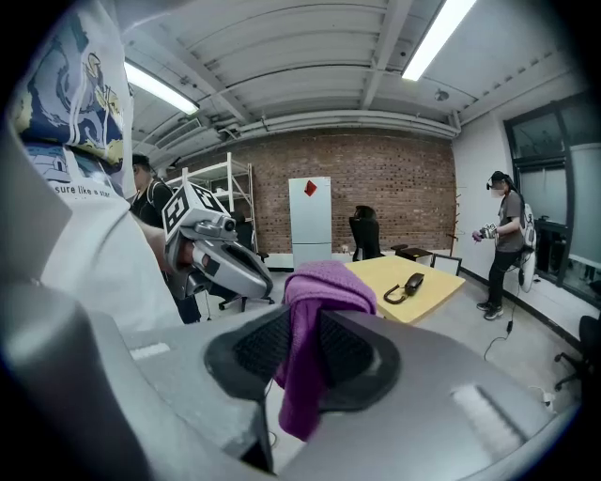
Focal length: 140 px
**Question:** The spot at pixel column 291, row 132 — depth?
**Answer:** 2.033 metres

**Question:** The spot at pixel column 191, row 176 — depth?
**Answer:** 1.769 metres

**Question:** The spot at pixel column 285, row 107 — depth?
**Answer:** 1.760 metres

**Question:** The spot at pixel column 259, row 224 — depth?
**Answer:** 2.409 metres

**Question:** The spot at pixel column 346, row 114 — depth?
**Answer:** 1.517 metres

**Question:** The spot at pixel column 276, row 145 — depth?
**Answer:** 2.104 metres

